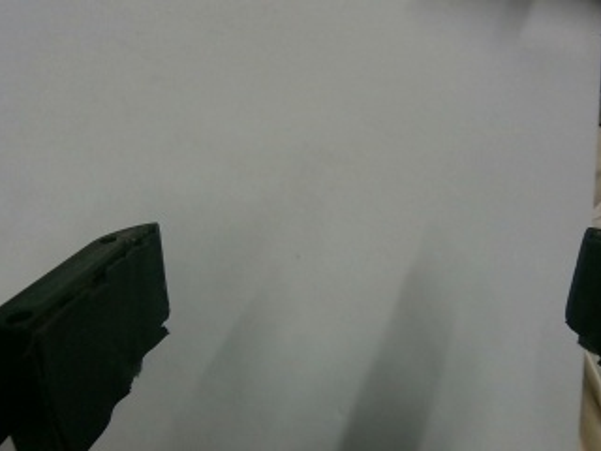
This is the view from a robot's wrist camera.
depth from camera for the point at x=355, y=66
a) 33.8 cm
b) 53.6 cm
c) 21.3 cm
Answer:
c
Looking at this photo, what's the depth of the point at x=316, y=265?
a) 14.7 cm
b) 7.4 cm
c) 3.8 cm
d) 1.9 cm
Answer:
a
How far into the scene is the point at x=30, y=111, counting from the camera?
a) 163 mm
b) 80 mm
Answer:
a
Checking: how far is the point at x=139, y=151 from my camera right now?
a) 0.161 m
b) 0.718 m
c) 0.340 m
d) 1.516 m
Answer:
a
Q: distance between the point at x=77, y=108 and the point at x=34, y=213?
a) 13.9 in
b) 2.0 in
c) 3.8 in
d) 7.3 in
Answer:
b
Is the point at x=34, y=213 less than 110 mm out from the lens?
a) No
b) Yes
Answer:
a
